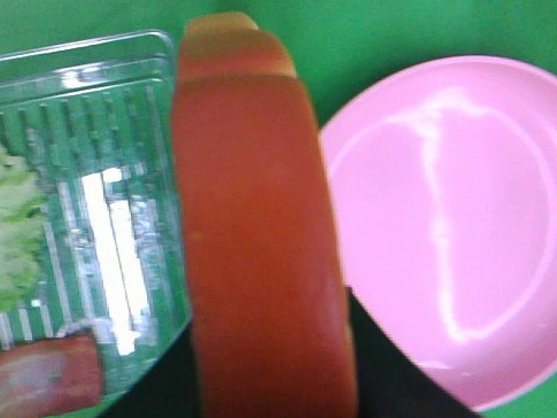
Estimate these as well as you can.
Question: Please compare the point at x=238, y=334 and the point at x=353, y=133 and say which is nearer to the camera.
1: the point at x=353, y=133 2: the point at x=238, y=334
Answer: 2

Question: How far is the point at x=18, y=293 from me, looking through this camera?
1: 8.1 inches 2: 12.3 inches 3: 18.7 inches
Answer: 2

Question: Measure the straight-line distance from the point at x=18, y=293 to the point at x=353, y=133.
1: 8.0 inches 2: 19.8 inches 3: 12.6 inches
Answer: 1

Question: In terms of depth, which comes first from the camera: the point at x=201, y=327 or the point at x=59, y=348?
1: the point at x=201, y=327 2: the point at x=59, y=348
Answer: 1

